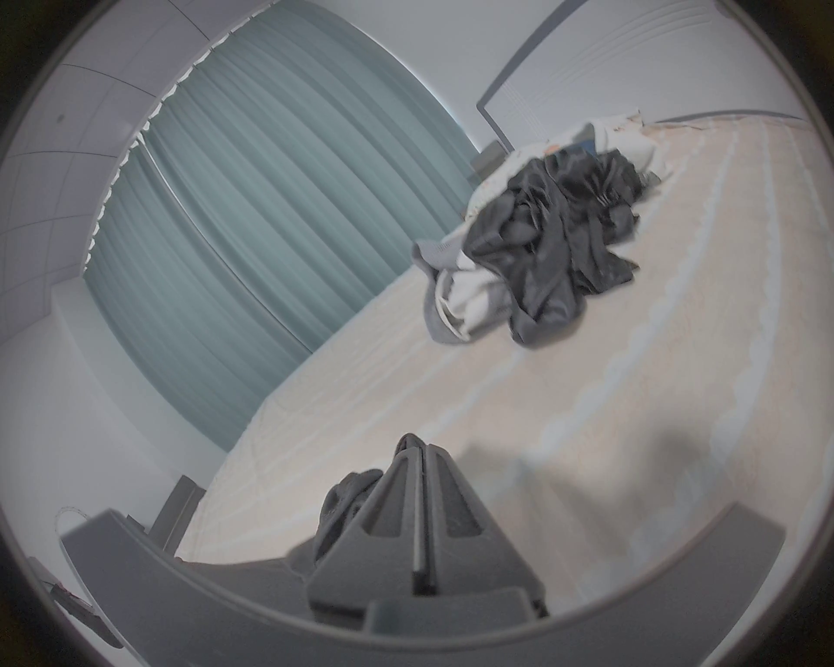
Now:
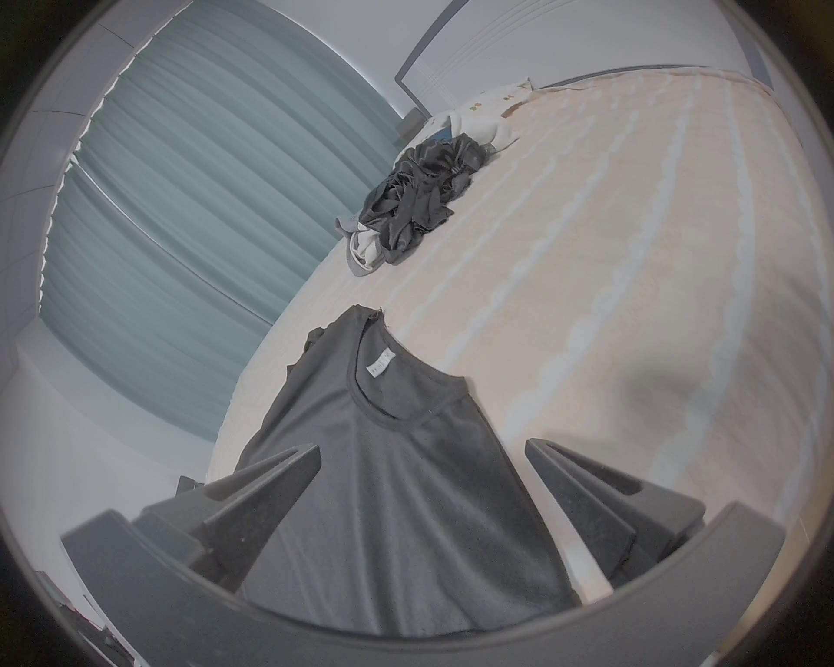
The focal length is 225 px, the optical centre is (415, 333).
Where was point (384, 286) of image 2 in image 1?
[513, 395]
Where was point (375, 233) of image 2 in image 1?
[495, 280]
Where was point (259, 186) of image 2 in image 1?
[321, 204]
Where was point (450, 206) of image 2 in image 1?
[621, 254]
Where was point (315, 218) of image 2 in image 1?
[375, 247]
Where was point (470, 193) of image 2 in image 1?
[648, 238]
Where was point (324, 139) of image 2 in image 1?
[395, 164]
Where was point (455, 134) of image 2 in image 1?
[602, 149]
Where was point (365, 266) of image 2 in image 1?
[458, 330]
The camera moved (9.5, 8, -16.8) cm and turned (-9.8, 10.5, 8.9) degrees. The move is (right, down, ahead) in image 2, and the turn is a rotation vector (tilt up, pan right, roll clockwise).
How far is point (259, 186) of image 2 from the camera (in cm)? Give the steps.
Match in image 1: (321, 204)
Lens distortion: too large to triangulate
Depth by eye ≈ 106.5 cm
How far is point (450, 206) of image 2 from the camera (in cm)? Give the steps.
Match in image 1: (621, 254)
Lens distortion: too large to triangulate
Depth by eye ≈ 35.5 cm
